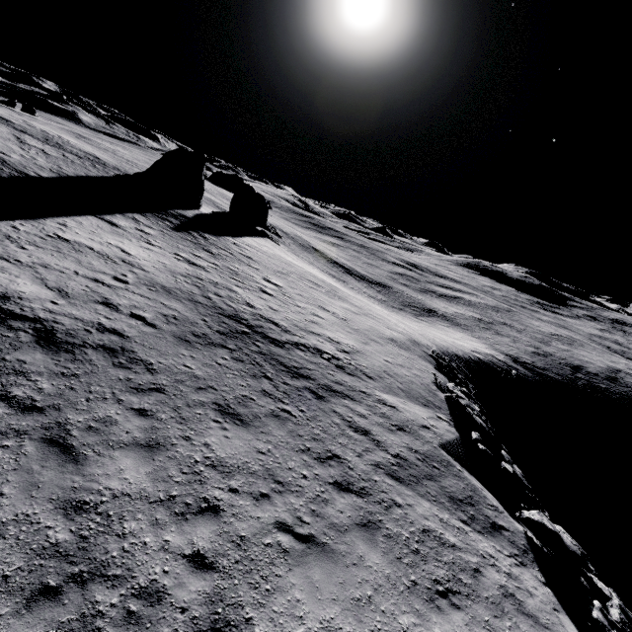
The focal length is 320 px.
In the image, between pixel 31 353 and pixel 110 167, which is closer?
pixel 31 353

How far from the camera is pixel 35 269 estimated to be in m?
12.8

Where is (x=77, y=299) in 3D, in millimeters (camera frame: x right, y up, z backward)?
(-9056, 619, -12000)

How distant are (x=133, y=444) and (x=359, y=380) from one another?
10153 millimetres

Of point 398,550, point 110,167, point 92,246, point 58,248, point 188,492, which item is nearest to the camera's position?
point 188,492

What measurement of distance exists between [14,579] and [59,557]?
1.83 ft

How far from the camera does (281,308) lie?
19797mm

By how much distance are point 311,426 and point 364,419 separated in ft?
8.77

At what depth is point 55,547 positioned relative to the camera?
5422 millimetres

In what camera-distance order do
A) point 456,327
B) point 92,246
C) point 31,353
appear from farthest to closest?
point 456,327
point 92,246
point 31,353

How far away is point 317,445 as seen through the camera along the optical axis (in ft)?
33.3

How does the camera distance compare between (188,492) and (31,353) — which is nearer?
(188,492)

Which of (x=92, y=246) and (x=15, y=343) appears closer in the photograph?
(x=15, y=343)

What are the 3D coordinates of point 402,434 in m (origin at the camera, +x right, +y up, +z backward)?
(3.45, -4.71, -12.61)

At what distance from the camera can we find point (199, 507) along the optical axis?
276 inches

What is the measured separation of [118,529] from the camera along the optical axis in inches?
237

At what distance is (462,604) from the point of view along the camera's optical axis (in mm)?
7227

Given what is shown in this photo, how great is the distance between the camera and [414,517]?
8.98 meters

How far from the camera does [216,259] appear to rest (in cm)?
2361

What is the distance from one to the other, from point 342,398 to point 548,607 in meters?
8.21

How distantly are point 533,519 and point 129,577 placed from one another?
447 inches

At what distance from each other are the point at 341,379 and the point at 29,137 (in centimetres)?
3948

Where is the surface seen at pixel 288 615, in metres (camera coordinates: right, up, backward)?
(-0.50, -5.54, -5.84)
